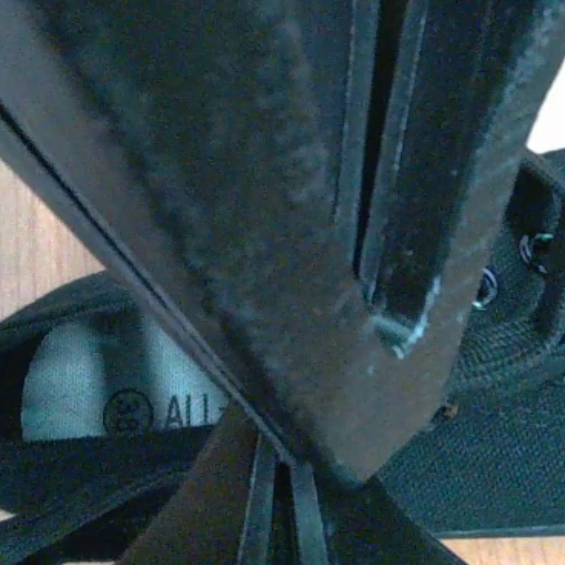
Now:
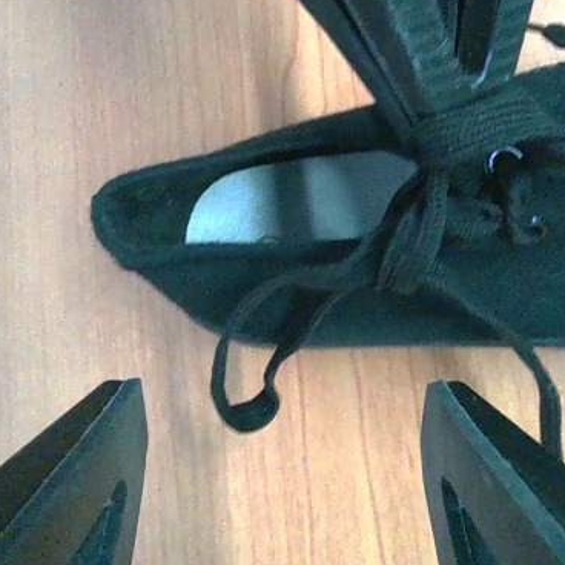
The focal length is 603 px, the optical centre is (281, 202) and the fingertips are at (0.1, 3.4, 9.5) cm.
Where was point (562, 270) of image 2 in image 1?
[483, 442]
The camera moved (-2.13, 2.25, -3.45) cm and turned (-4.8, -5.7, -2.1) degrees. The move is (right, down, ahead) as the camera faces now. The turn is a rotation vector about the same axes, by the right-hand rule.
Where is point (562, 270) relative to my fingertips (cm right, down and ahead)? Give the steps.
Match in image 1: (483, 442)
Lens distortion: small
Without the rotation = (483, 442) rotated by (4.8, 5.7, 2.1) degrees = (537, 401)
Disparity in y = 401 − 270 = 131 px
Pixels from centre = 401 − 202 = 199 px
Depth = (focal length × move down − pixels from centre × move ahead) / disparity = (603 × 2.25 − 199 × (-3.45)) / 131 = (1356.75 − (-686.55)) / 131 = 2043.3 / 131 = 15.6 cm
Right of the camera = (x − centre x) × depth / focal length = (562 − 281) × 15.6 / 603 = 7.3 cm
Down from the camera = (y − centre y) × depth / focal length = (270 − 202) × 15.6 / 603 = 1.8 cm
From the fingertips = (right, down, depth) − fingertips = (7.3, 1.8, 15.6) − (0.1, 3.4, 9.5) = (7.2, -1.6, 6.1) cm
Between the fingers? no
